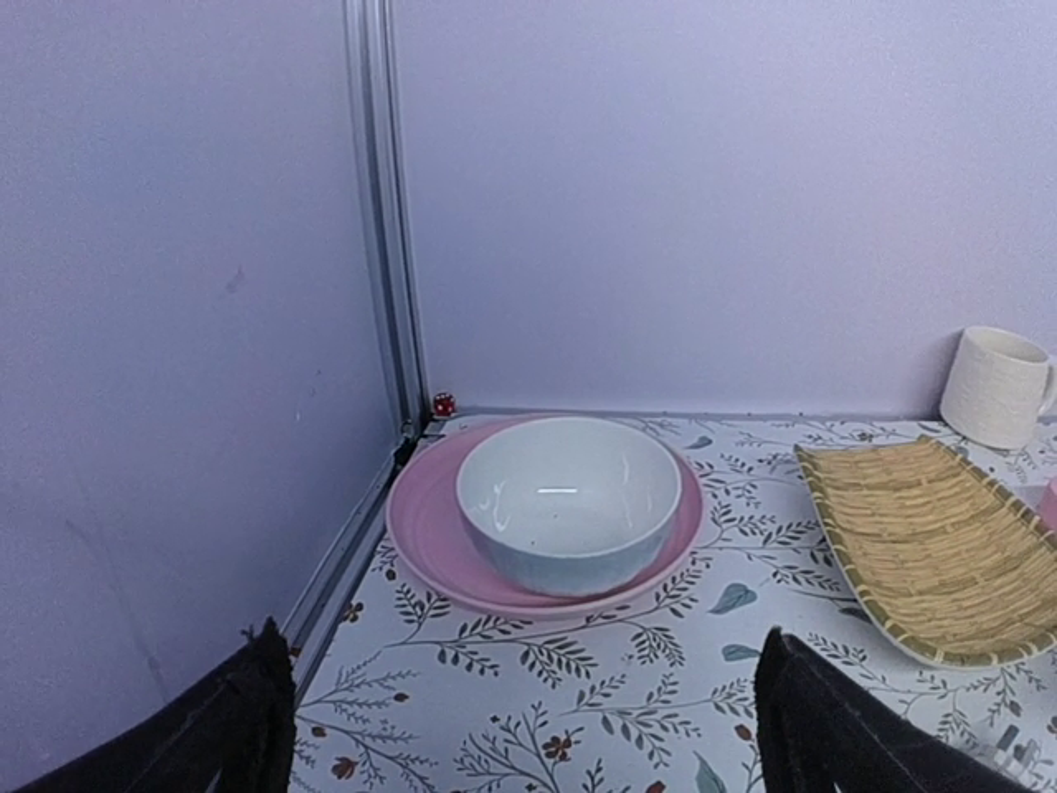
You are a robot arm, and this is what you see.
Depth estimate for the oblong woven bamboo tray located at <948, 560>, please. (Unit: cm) roughly 27.2 cm
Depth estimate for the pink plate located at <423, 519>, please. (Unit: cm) roughly 33.5 cm
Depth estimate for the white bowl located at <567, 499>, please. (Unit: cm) roughly 32.4 cm
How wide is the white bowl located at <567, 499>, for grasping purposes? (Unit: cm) roughly 10.9 cm
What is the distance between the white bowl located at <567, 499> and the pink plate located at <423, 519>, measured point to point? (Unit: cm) roughly 8.9 cm
